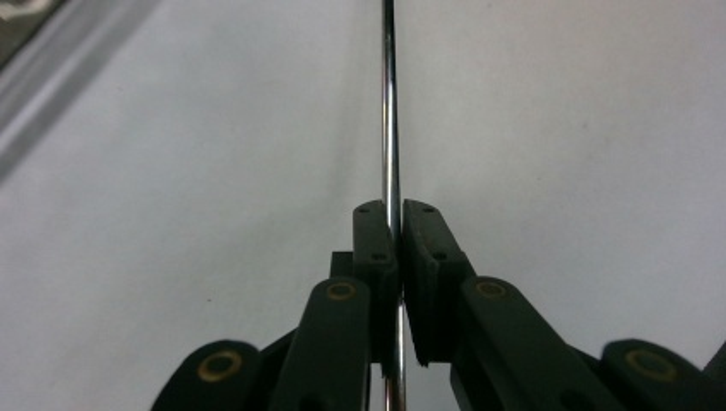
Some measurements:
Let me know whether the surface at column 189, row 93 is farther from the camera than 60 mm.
yep
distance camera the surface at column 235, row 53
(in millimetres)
around 135 mm
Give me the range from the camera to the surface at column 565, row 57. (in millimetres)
around 137 mm
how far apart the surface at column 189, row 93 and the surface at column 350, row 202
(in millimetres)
around 70 mm
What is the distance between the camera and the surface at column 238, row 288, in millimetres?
around 130 mm
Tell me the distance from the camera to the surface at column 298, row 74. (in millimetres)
around 135 mm
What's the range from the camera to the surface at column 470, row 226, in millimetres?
around 133 mm
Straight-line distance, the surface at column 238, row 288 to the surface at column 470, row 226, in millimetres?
around 84 mm
